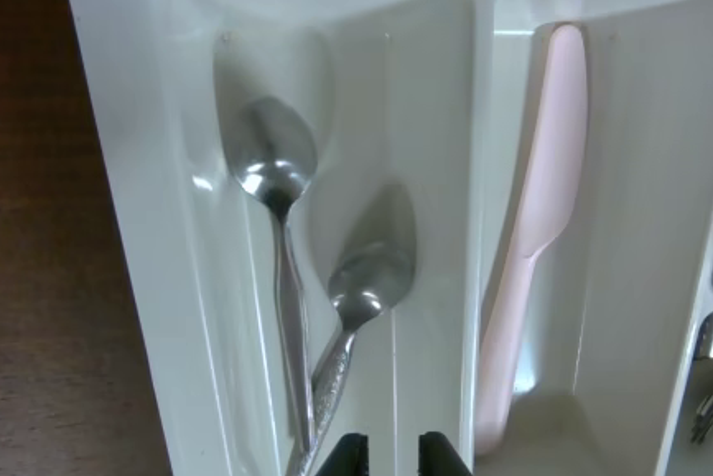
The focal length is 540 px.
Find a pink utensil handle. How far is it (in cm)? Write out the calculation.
Location: (555, 157)
Edges: (487, 454), (581, 36)
Size in the image = sqrt((581 - 487)^2 + (454 - 36)^2) = 428 px
Physical size ≈ 17.2 cm
Depth = focal length * physical size / size in the image = 540 * 17.2 / 428 = 21.7 cm
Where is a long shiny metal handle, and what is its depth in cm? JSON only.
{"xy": [288, 284], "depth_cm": 19.8}
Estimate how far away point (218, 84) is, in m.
0.160
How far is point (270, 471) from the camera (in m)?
0.227
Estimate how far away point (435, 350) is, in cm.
18.6
